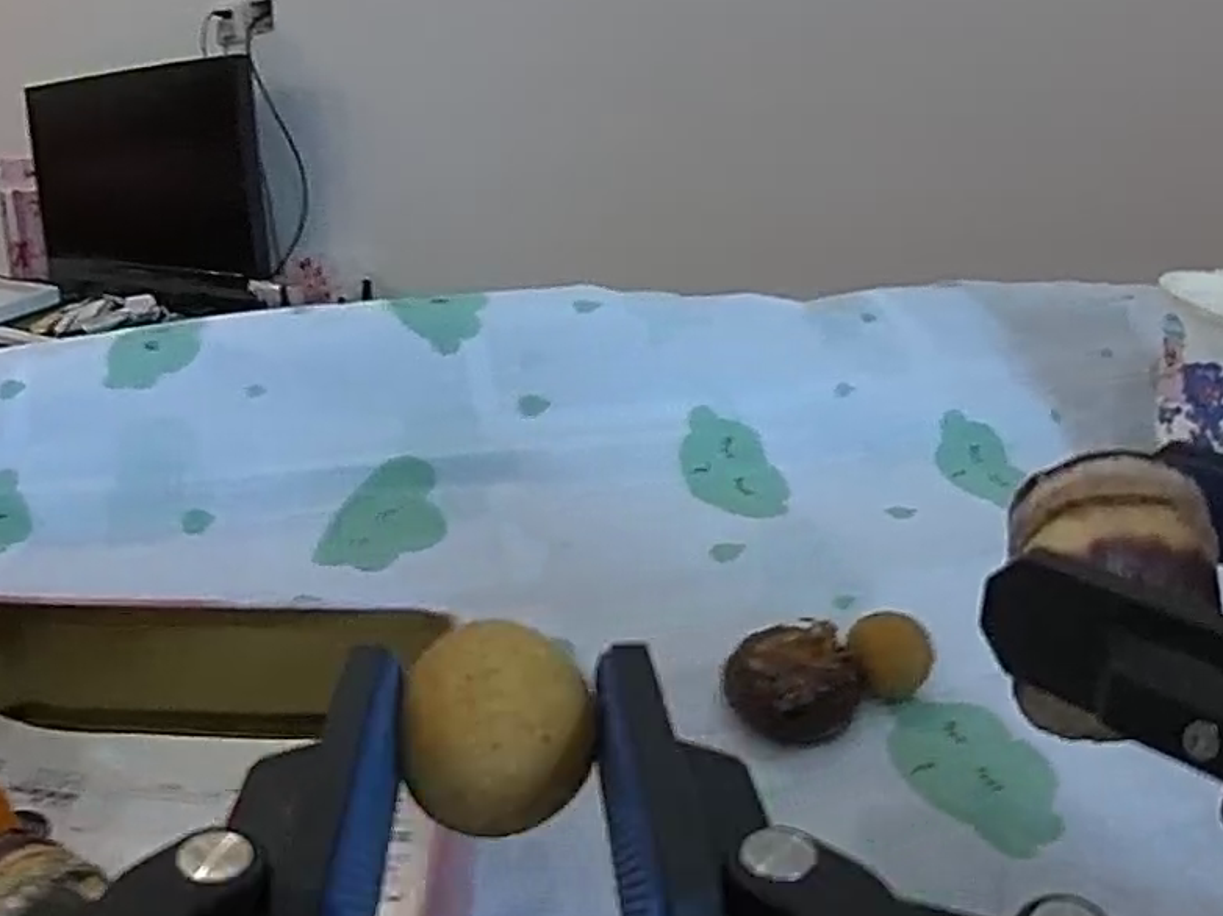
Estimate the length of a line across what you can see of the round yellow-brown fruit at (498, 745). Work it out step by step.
Actual size: about 2.6 cm
Endpoints: (498, 621), (498, 835)
Size in pixels = 835 - 621 = 214 px
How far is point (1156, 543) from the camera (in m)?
0.111
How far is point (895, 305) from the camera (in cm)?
43.9
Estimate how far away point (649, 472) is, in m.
0.392
